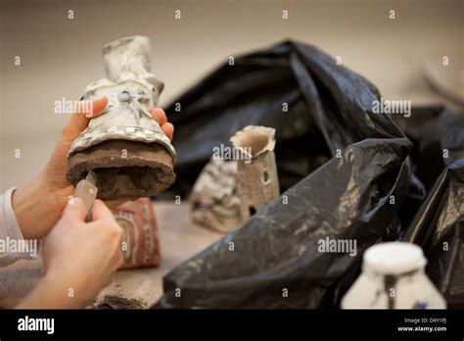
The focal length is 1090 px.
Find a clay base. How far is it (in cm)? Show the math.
Position in the image: (124, 169)
Edges: (69, 166), (173, 170)
Size in the image = √((173 - 69)² + (170 - 166)²) = 104 px
Real size ≈ 13.2 cm
Distance = focal length · real size / size in the image = 1090 · 13.2 / 104 = 138.3 cm
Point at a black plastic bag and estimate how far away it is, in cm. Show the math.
Position in the image: (310, 199)
Edges: (259, 307), (320, 52)
Size in the image = √((320 - 259)² + (307 - 52)²) = 262 px
Real size ≈ 33.4 cm
Distance = focal length · real size / size in the image = 1090 · 33.4 / 262 = 139.0 cm
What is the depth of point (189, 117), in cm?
197.7
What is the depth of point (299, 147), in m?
1.806
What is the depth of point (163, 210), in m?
1.985
